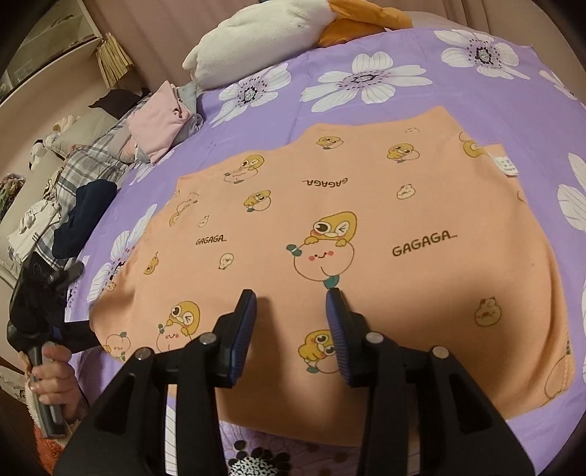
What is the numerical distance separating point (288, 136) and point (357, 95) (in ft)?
0.437

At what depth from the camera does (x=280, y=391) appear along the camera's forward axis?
0.090 meters

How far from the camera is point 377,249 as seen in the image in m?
0.116

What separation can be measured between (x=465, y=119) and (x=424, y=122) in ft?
0.209

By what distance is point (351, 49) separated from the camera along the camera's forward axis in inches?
14.15

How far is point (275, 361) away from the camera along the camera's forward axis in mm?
100

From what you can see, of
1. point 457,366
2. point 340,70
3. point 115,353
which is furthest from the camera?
point 340,70

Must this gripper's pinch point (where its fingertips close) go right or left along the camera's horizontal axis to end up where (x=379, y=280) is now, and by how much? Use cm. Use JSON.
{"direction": "right", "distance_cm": 4.2}

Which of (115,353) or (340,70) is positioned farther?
(340,70)

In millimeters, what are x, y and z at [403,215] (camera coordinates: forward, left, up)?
(120, -64, 14)

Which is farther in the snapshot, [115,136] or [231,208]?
[115,136]

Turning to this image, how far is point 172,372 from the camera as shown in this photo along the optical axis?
63 millimetres

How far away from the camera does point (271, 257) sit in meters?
0.140

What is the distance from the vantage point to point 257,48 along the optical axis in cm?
40.2

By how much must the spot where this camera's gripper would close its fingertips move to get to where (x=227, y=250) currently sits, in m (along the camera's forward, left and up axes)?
(0.029, 0.049, 0.028)

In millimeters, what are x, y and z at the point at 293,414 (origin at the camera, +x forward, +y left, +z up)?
(81, 0, -81)

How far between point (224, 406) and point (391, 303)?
4.04 inches

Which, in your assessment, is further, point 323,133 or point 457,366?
point 323,133

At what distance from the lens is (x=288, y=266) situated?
0.132 metres

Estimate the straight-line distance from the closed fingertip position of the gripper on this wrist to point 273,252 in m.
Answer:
0.033

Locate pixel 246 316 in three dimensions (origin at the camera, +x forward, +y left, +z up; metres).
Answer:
(0.096, 0.021, -0.035)

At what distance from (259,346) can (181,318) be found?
0.068m

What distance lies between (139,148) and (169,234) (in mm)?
582

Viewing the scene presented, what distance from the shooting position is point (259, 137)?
0.982 ft

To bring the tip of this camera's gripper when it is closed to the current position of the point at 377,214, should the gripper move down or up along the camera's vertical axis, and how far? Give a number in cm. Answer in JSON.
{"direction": "up", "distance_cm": 5.1}

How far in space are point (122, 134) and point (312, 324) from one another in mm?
1178

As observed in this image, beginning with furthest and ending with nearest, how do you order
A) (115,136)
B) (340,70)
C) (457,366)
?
1. (115,136)
2. (340,70)
3. (457,366)
